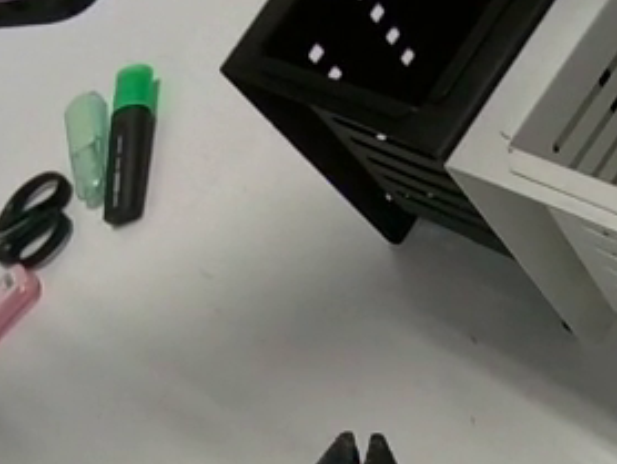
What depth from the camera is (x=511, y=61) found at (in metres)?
0.252

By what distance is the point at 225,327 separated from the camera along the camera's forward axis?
1.447 feet

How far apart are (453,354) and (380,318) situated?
4.3cm

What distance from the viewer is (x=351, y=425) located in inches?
14.61

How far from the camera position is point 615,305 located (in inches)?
11.57

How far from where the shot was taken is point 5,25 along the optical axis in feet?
0.924

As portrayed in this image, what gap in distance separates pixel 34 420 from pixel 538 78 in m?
0.358

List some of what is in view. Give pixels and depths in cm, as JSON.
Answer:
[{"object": "desk", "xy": [245, 389], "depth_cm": 41.4}]

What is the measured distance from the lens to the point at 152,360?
0.457 m

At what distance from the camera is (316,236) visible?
0.436 metres

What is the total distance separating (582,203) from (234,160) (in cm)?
30.7

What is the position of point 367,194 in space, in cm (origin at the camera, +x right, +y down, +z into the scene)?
(2.6, -1.5, 37.8)

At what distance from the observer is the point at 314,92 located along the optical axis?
286 millimetres

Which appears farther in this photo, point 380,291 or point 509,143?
point 380,291

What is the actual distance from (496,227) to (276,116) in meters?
0.103

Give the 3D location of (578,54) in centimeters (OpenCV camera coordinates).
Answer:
(7.4, -4.8, 23.9)

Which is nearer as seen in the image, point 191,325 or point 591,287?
point 591,287

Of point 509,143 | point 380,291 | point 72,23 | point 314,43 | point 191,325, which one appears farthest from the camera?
point 72,23
